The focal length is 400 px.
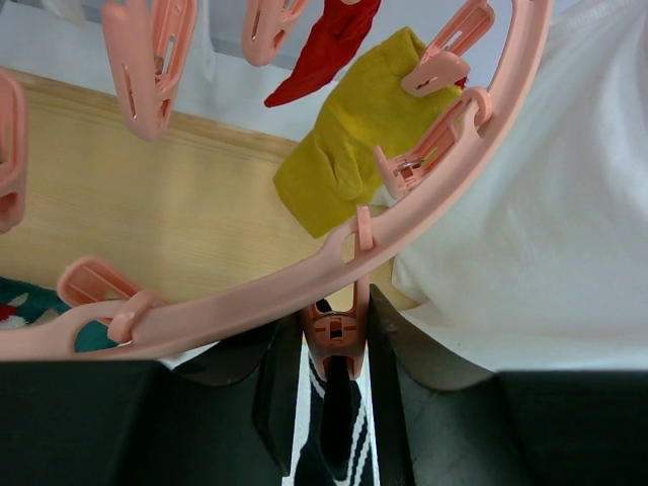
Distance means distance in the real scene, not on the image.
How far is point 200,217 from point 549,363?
38.8 centimetres

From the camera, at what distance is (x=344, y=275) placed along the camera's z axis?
9.3cm

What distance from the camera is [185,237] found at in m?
0.467

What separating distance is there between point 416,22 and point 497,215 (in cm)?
30.0

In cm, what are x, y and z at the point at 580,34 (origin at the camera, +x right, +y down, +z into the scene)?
(15.5, -12.8, 24.1)

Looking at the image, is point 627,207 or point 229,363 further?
point 627,207

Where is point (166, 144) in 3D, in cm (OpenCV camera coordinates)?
(-20.2, -12.3, 48.9)

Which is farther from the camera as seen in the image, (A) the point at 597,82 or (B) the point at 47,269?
(B) the point at 47,269

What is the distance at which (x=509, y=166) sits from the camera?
0.321 meters

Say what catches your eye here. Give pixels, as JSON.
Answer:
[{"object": "hanger", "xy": [243, 309]}]

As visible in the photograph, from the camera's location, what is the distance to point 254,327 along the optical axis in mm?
93

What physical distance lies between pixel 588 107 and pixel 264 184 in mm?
362

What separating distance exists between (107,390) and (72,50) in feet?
2.014

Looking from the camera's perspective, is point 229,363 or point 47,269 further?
point 47,269

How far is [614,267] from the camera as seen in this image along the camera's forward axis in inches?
9.85

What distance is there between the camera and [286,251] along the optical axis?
0.495 metres

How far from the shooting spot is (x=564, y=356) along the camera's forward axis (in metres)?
0.274

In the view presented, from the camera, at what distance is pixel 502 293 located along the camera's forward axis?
1.188 feet
